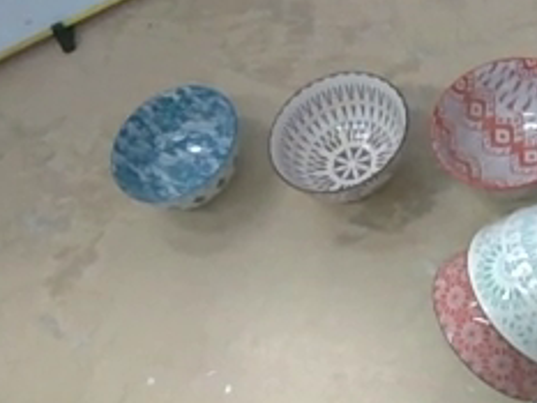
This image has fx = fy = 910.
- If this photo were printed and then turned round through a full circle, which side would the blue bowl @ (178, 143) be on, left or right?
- left
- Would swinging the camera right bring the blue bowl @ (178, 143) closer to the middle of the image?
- no
